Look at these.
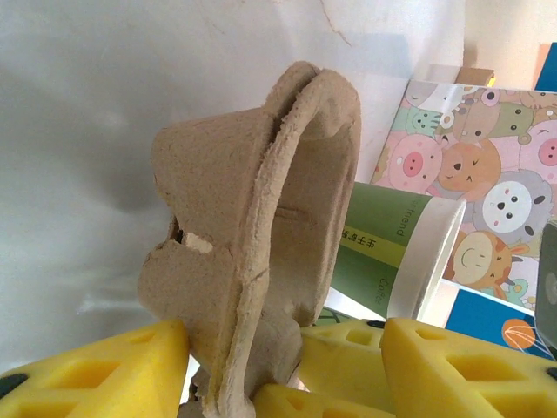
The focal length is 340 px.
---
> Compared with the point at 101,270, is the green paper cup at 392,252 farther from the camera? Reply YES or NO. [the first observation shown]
YES.
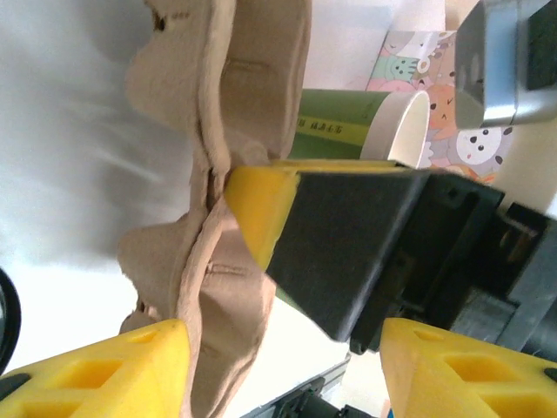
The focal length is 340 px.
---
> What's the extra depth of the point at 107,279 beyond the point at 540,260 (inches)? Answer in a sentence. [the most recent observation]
It's 4.2 in deeper.
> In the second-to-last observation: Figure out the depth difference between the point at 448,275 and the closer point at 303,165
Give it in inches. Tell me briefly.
Looks like 7.8 in.
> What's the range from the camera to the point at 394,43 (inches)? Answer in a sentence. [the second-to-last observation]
I'd estimate 13.1 in.
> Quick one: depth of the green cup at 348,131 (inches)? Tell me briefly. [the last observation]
Approximately 7.7 in.
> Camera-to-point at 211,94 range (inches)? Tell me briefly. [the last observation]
Maybe 3.9 in.
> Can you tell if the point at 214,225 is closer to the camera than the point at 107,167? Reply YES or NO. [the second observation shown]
YES.
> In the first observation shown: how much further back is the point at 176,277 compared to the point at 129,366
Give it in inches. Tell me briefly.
Close to 1.4 in.
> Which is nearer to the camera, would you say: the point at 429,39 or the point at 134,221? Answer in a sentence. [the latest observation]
The point at 134,221 sits closer.
